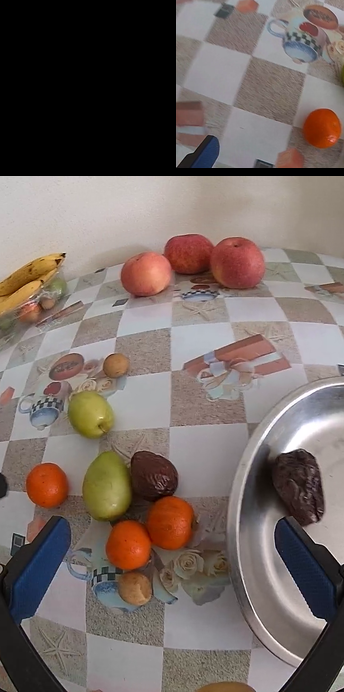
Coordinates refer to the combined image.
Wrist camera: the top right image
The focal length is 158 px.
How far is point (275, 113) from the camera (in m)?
0.160
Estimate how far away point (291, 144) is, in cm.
15.5
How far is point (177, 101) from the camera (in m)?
0.145
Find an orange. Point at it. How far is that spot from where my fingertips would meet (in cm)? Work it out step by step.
Where the fingertips would meet: at (282, 131), depth ≈ 13.1 cm
Orange: at (321, 128), depth ≈ 13.3 cm
Ahead = object depth - fingertip depth = 13.3 - 13.1 = 0.2 cm
Right of the fingertips ≈ 3.4 cm
Down from the fingertips ≈ -0.2 cm
Total distance = √(ahead² + right² + down²) = √(0.2² + 3.4² + (-0.2)²) = 3.4 cm
